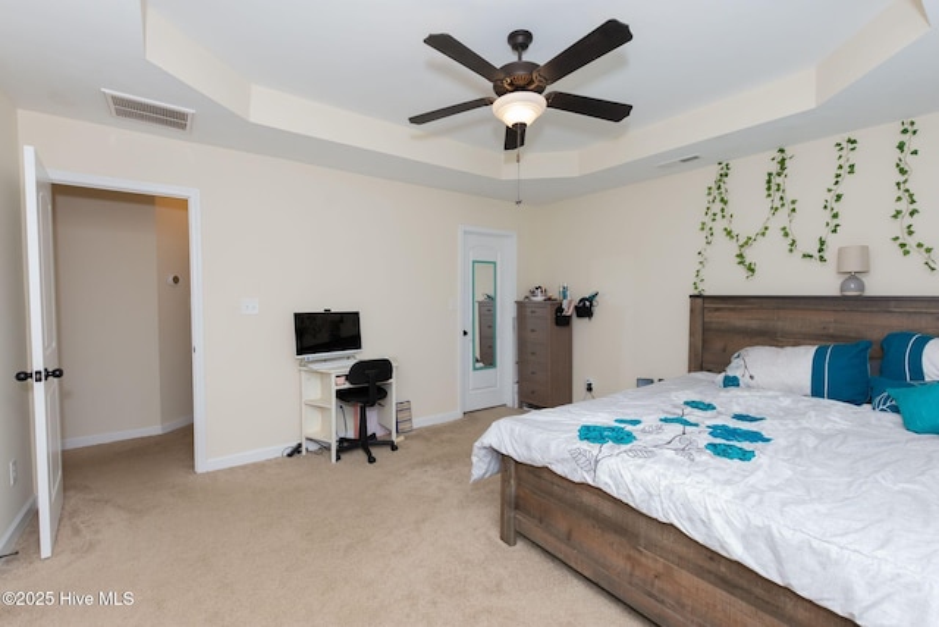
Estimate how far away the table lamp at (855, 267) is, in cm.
288.1
